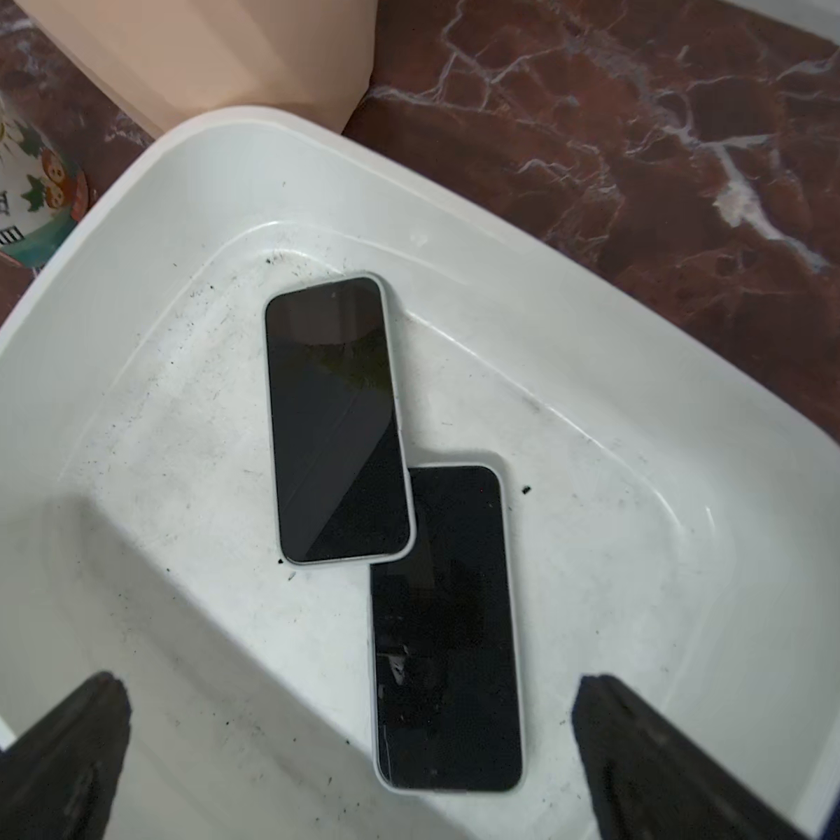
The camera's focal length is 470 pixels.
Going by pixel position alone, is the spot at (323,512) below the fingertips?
no
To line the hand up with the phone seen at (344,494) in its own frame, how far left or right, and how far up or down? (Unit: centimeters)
left 0.5 centimetres and down 5.6 centimetres
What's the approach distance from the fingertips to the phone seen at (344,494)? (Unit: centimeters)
14.6 centimetres
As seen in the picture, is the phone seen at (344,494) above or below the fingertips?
above
